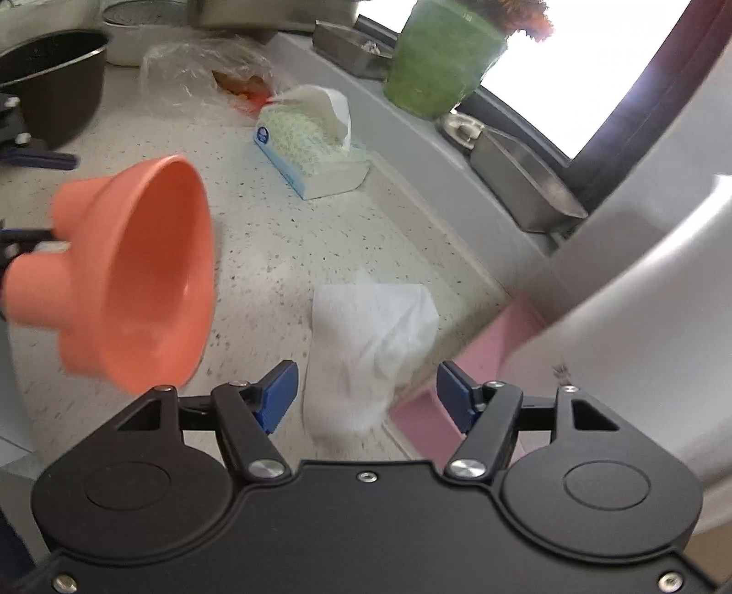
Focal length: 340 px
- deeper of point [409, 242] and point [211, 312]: Point [409, 242]
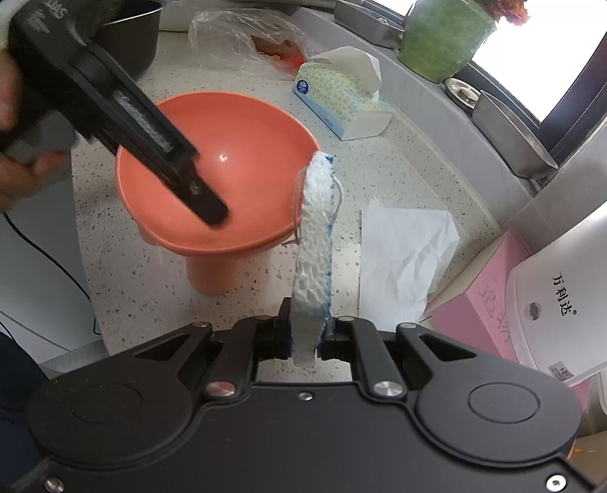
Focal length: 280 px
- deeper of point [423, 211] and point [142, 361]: Point [423, 211]
